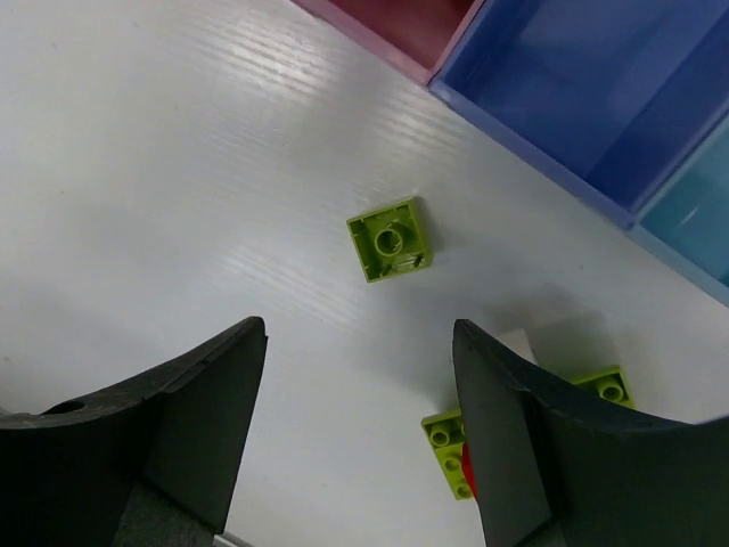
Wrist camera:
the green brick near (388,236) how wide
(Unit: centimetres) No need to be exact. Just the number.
3
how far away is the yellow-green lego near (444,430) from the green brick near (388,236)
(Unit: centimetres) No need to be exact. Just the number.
10
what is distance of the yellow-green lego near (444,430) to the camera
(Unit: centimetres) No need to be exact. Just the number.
22
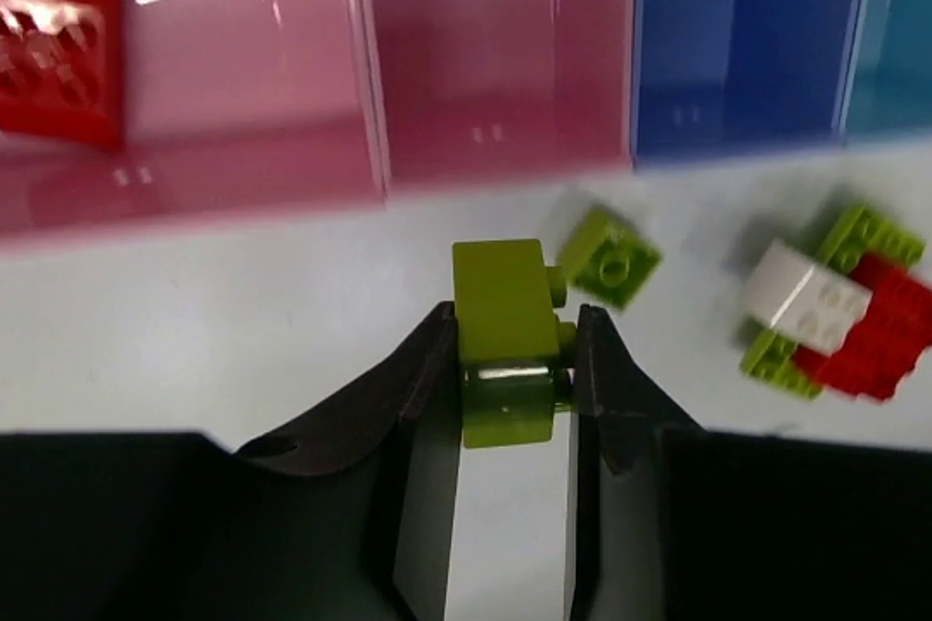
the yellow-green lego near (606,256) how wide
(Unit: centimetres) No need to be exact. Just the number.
4
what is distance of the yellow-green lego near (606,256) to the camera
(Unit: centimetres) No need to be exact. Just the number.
28
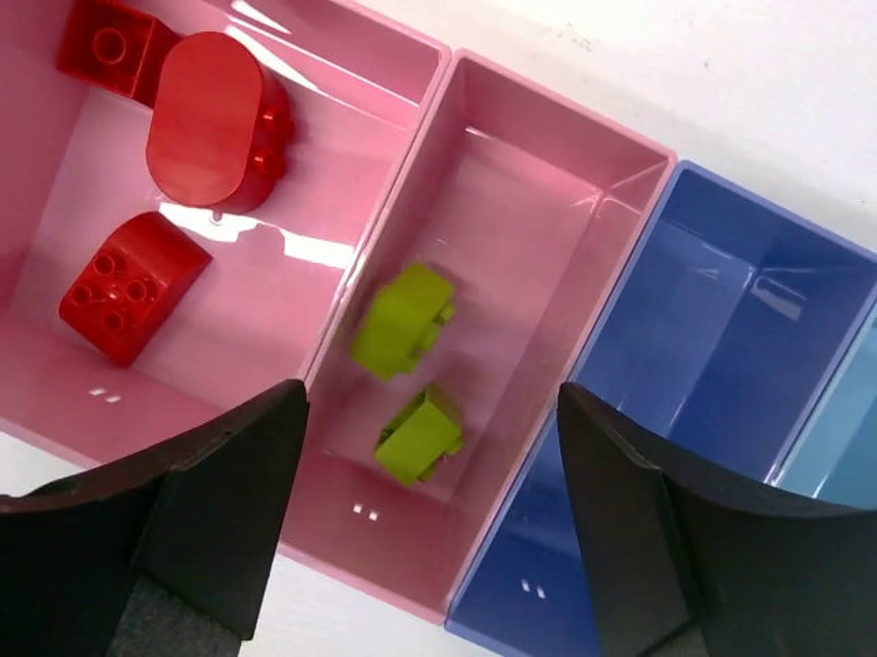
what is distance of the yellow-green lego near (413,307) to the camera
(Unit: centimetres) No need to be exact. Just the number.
20
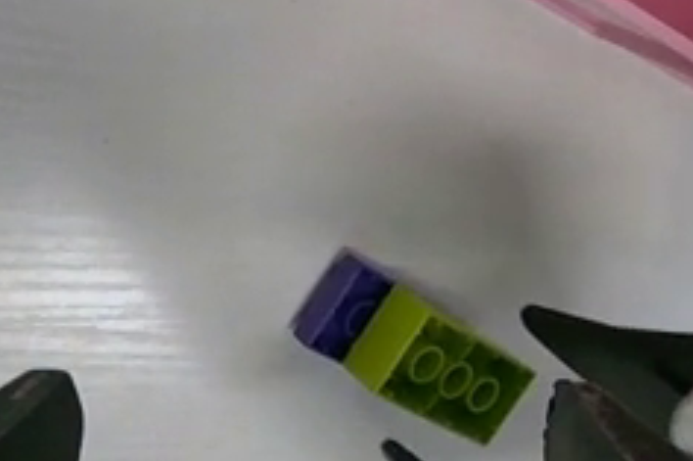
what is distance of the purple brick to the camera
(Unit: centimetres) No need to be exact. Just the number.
36
